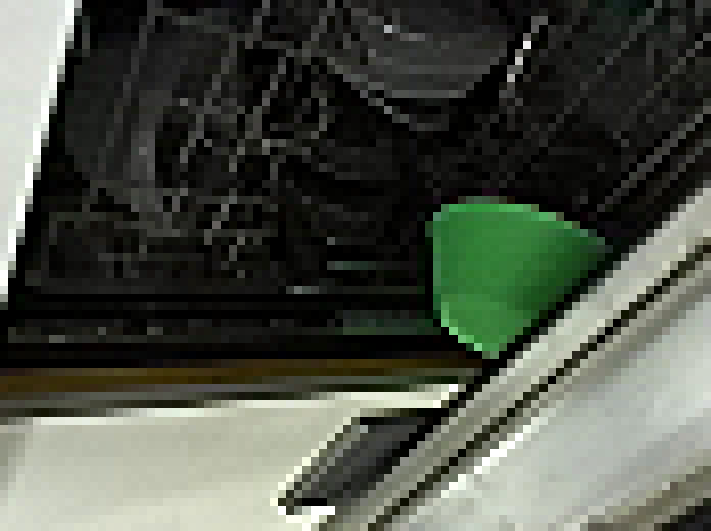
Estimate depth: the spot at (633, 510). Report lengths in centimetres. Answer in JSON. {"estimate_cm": 19.5}
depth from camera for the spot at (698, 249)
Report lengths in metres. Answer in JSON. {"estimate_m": 0.182}
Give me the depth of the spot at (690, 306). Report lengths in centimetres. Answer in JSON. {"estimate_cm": 18.0}
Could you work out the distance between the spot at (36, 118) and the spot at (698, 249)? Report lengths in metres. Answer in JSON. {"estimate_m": 0.224}
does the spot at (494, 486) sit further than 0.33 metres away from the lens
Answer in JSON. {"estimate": false}
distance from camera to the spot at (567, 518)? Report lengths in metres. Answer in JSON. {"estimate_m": 0.214}
